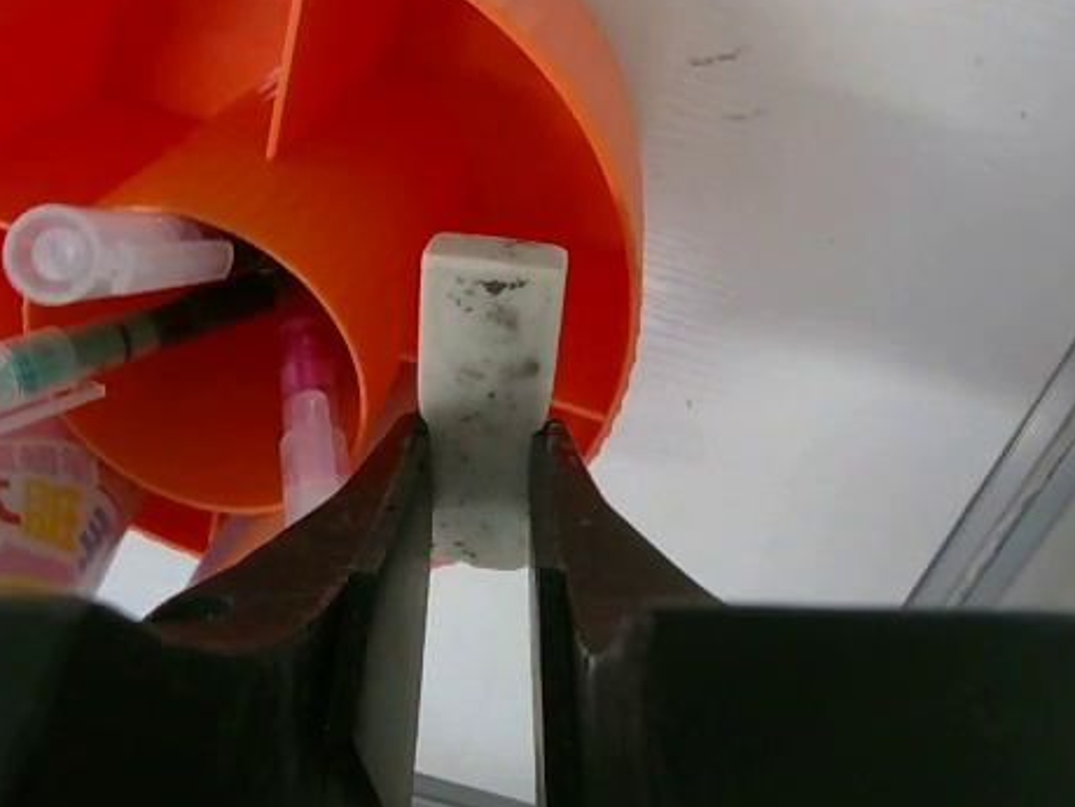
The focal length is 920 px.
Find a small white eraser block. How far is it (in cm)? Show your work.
Location: (489, 291)
Opposite edges: (419, 395), (547, 408)
Size in pixels = √((547 − 419)² + (408 − 395)²) = 129 px
True size ≈ 1.9 cm
Depth = focal length × true size ÷ size in pixels = 920 × 1.9 ÷ 129 = 13.6 cm
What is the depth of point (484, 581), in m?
0.339
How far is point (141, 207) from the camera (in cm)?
14.2
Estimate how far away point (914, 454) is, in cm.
28.5
